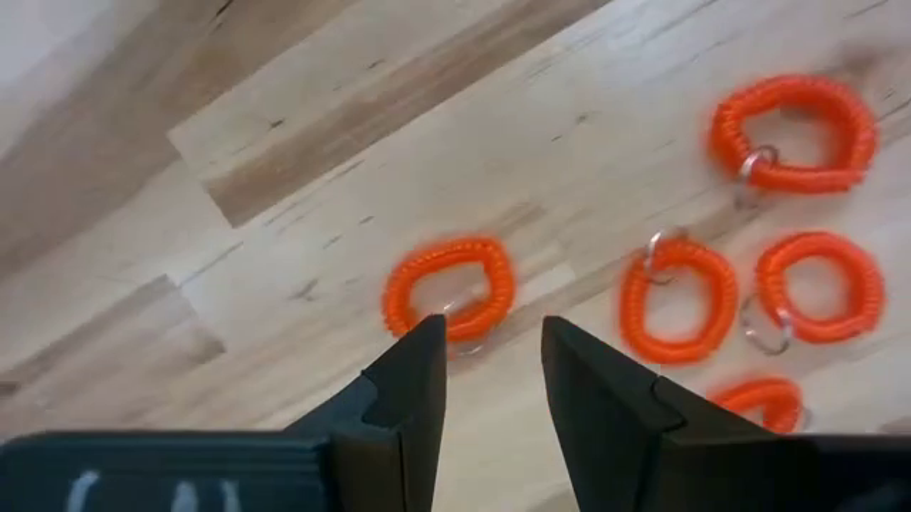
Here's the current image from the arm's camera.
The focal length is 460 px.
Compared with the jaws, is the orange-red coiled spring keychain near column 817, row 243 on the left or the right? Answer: right
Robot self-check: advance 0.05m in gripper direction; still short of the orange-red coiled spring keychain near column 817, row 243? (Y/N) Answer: Y.
